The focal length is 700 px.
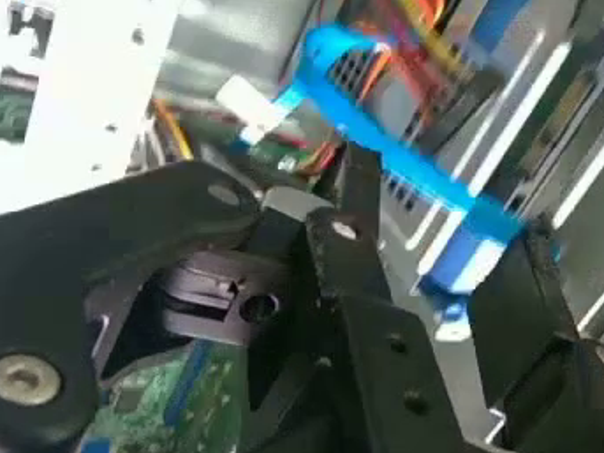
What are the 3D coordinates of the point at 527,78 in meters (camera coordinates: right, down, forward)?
(0.069, -0.045, 0.210)

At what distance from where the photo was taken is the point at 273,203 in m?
0.118

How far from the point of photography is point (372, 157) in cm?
15.6

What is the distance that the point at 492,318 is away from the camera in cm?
14.2

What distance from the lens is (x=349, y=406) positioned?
0.258ft

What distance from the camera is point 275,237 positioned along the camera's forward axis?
11.7 centimetres

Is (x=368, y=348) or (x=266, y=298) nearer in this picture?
(x=368, y=348)

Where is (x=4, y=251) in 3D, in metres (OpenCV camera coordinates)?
(-0.033, 0.003, 0.081)

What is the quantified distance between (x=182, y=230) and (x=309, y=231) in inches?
0.91

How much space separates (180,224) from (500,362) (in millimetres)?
68

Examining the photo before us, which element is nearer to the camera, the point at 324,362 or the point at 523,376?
the point at 324,362

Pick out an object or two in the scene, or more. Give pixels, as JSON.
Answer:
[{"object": "blue cable", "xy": [391, 163]}]

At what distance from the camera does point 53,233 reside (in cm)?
8.7

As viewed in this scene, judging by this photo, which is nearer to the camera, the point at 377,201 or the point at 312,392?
the point at 312,392

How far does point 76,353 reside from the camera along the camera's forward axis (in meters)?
0.072

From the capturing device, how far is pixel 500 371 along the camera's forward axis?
129mm

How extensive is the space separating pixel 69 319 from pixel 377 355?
3.4 centimetres
